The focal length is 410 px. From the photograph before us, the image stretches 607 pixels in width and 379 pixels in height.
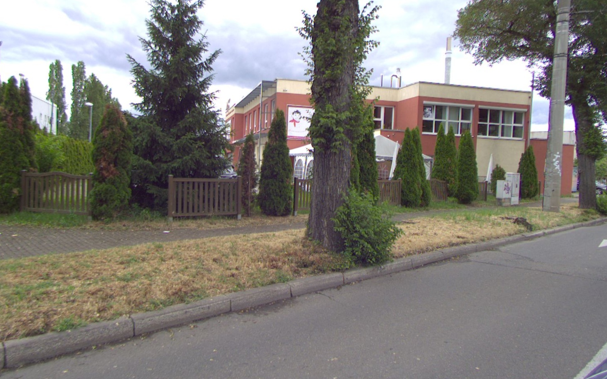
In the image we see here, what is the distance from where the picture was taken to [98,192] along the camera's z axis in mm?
8893

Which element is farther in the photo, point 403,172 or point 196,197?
point 403,172

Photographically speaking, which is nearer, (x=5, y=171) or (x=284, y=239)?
(x=284, y=239)

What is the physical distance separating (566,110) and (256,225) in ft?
44.1

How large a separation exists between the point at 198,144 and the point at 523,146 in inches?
1024

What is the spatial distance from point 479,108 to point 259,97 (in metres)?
15.6

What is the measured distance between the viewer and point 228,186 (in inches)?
420

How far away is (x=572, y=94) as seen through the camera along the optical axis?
19437 mm

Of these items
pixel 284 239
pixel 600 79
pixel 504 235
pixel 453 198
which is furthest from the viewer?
pixel 453 198

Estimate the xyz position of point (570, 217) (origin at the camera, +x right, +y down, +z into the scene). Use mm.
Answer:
(9439, 925, 15892)

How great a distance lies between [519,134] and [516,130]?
1.22ft

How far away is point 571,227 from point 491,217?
3739 mm

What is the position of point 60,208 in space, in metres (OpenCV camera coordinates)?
(-5.80, 0.44, 9.38)

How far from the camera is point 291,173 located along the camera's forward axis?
40.2 feet

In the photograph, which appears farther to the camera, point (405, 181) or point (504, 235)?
point (405, 181)

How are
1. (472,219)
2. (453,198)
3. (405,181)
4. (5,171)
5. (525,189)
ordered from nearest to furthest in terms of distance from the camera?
(5,171) → (472,219) → (405,181) → (453,198) → (525,189)

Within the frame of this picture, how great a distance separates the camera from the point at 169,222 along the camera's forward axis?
9.47 m

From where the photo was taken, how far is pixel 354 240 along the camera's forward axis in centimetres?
659

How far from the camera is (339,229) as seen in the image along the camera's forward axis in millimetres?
6639

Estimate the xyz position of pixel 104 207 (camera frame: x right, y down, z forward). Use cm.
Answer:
(-445, 39, 886)

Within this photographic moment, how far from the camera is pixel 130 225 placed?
29.3ft

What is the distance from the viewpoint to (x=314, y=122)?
6602 millimetres

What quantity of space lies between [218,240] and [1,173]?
6.32m
